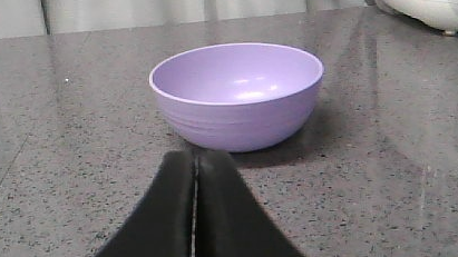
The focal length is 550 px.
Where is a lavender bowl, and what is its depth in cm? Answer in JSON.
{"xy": [216, 115], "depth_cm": 37.0}
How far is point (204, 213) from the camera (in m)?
0.094
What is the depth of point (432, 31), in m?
0.658
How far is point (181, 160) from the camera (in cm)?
11.0
